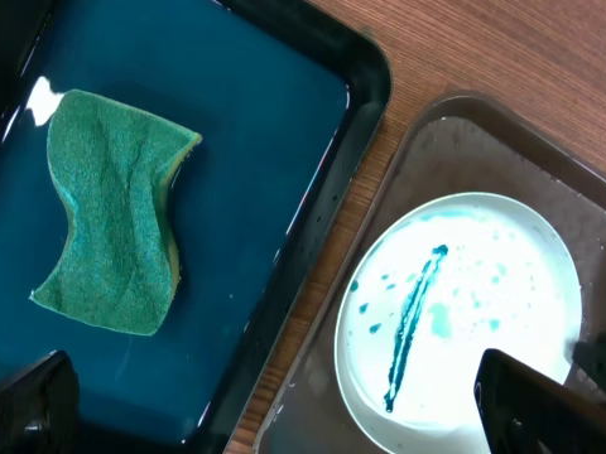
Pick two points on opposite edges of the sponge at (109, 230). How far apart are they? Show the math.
Real size ≈ 11.0 cm
Edges: (95, 325), (128, 106)
Size in pixels = √((128 − 95)² + (325 − 106)²) = 221 px
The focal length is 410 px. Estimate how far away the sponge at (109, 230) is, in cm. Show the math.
Distance from the camera = focal length × real size ÷ size in pixels = 410 × 11.0 ÷ 221 = 20.4 cm
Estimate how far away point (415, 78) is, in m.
0.266
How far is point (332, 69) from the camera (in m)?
0.247
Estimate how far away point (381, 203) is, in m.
0.267
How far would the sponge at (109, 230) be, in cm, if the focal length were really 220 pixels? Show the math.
Distance from the camera = focal length × real size ÷ size in pixels = 220 × 11.0 ÷ 221 = 11.0 cm
